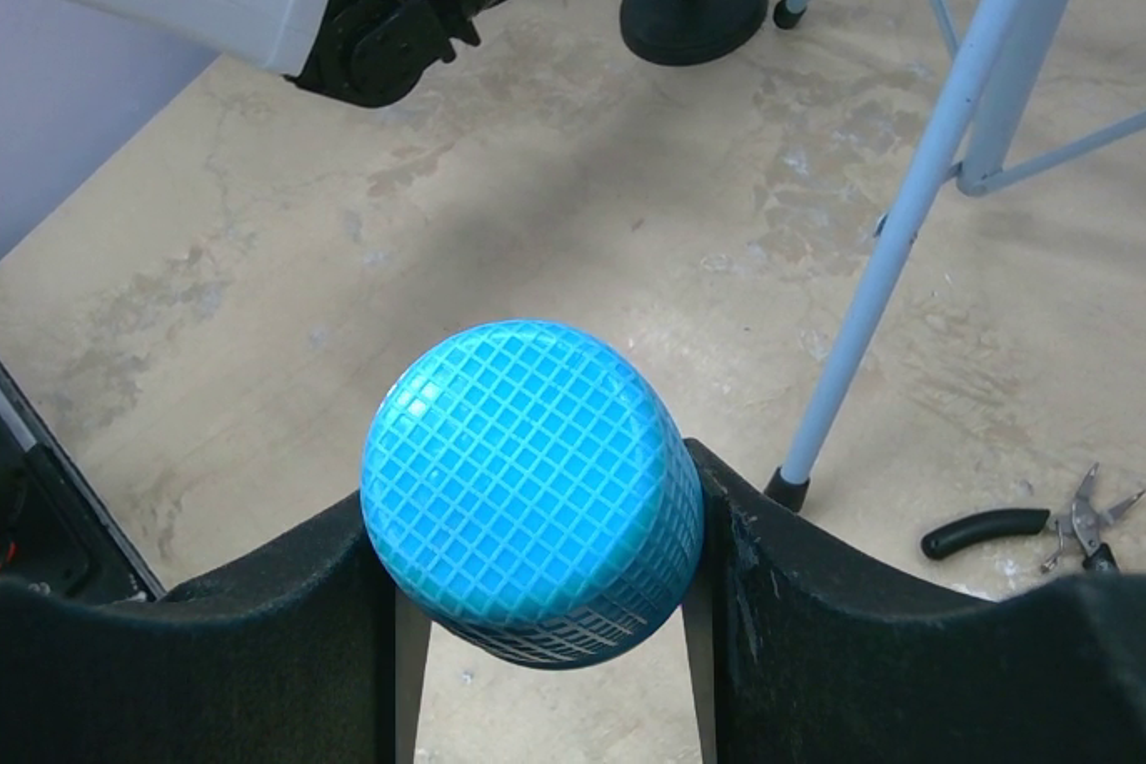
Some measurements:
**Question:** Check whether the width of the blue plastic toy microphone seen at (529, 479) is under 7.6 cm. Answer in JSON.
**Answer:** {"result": true}

